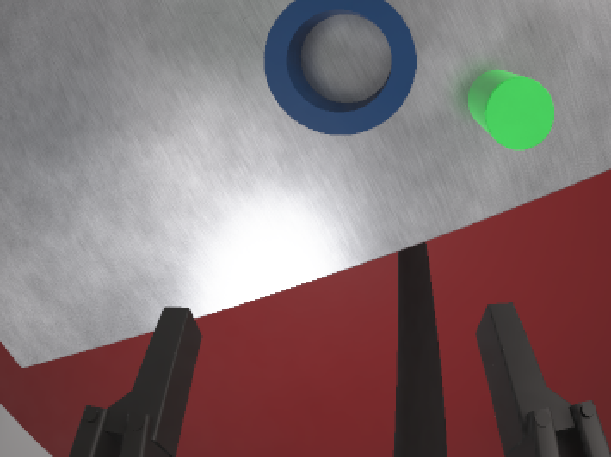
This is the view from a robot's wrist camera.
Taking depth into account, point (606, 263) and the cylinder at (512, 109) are 148 centimeters apart.
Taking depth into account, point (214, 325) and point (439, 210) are 160 centimeters apart.
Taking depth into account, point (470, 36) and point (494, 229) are 118 centimeters apart.
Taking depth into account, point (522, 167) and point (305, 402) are 186 centimeters apart.
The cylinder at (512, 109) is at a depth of 24 centimeters.
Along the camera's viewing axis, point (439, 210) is 35 centimeters out.
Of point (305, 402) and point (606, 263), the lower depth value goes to point (606, 263).
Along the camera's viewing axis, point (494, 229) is 132 centimeters out.
